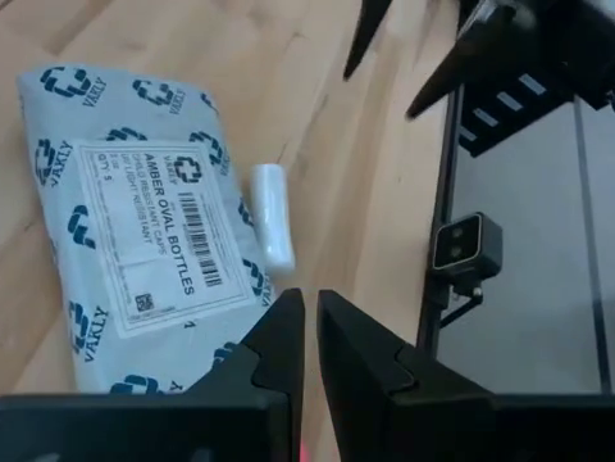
Find a packet. Give the pixel, then the depth in cm.
Answer: (x=144, y=244), 20.5 cm
